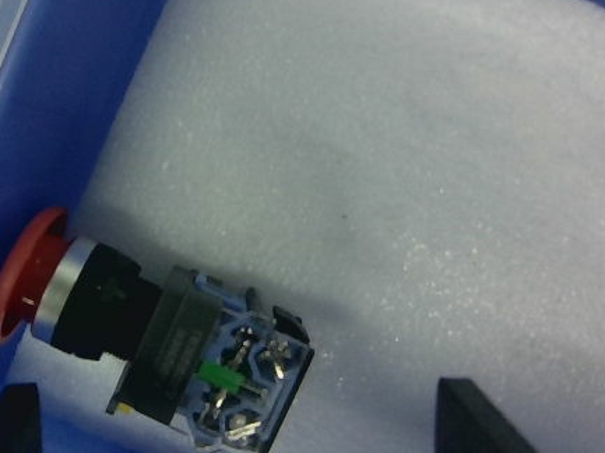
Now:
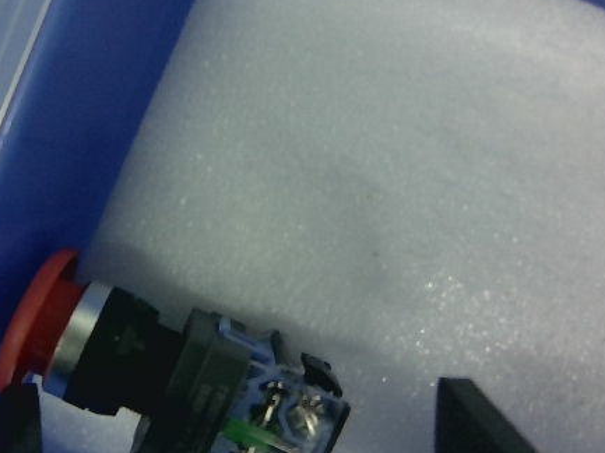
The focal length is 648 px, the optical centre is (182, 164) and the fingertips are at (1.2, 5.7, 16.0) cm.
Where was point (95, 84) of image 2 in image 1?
[81, 55]
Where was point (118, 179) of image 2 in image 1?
[104, 144]
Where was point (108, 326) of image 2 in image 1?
[91, 277]
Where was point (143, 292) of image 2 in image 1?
[126, 249]
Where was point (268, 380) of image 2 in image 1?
[239, 326]
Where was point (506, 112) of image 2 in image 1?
[468, 84]
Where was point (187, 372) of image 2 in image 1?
[164, 318]
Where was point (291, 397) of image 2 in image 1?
[260, 342]
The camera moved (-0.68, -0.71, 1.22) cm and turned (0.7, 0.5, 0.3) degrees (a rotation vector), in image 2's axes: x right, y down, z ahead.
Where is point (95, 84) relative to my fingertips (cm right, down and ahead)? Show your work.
Match in image 1: (81, 55)
Lens distortion: small
Corrected for the turn = (81, 55) rotated by (-0.7, -0.5, -0.3) degrees = (75, 64)
Parallax in x = 75 − 95 = -20 px
Pixels from centre = 75 − 182 = -107 px
Depth = (focal length × move right − pixels from centre × move ahead) ÷ parallax = (648 × (-0.68) − (-107) × 1.22) ÷ (-20) = (-440.64 − (-130.54)) ÷ (-20) = -310.1 ÷ (-20) = 15.5 cm
Right of the camera = (x − centre x) × depth ÷ focal length = (95 − 182) × 15.5 ÷ 648 = -2.1 cm
Down from the camera = (y − centre y) × depth ÷ focal length = (84 − 164) × 15.5 ÷ 648 = -1.9 cm
Offset = (right, down, depth) − fingertips = (-2.1, -1.9, 15.5) − (1.2, 5.7, 16.0) = (-3.3, -7.6, -0.5) cm
Between the fingers? no
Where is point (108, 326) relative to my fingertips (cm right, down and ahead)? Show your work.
Match in image 1: (91, 277)
Lens distortion: small
Corrected for the turn = (91, 277) rotated by (-0.7, -0.5, -0.3) degrees = (86, 286)
Parallax in y = 286 − 326 = -40 px
Pixels from centre = 286 − 164 = 122 px
Depth = (focal length × move down − pixels from centre × move ahead) ÷ parallax = (648 × (-0.71) − 122 × 1.22) ÷ (-40) = (-460.08 − 148.84) ÷ (-40) = -608.92 ÷ (-40) = 15.2 cm
Right of the camera = (x − centre x) × depth ÷ focal length = (108 − 182) × 15.2 ÷ 648 = -1.7 cm
Down from the camera = (y − centre y) × depth ÷ focal length = (326 − 164) × 15.2 ÷ 648 = 3.8 cm
Offset = (right, down, depth) − fingertips = (-1.7, 3.8, 15.2) − (1.2, 5.7, 16.0) = (-2.9, -1.9, -0.8) cm
Between the fingers? no
